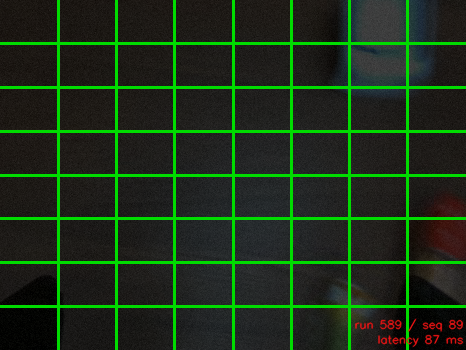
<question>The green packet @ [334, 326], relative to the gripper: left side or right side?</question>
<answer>Right.</answer>
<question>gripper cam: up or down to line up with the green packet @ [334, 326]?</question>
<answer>Down.</answer>
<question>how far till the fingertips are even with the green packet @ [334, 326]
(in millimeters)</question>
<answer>234 mm.</answer>
